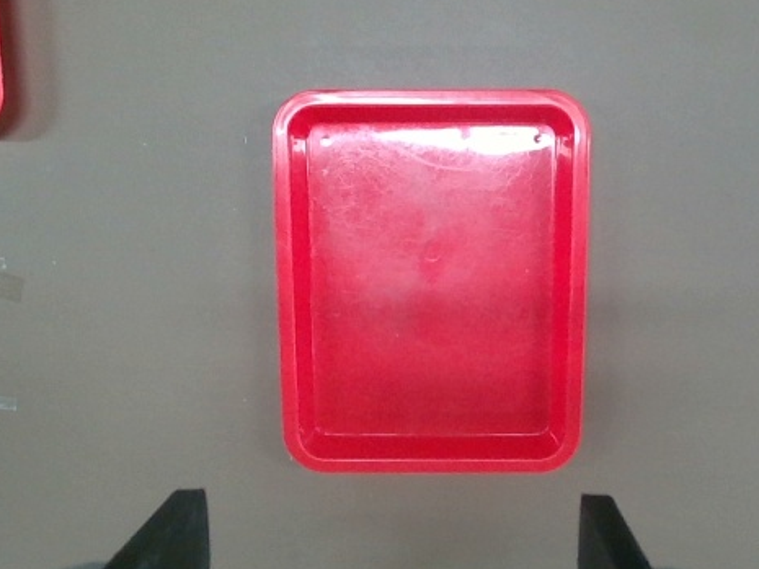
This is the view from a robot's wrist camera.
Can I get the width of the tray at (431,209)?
0.262 m, roughly.

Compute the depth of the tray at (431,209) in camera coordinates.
Close to 0.561 m.

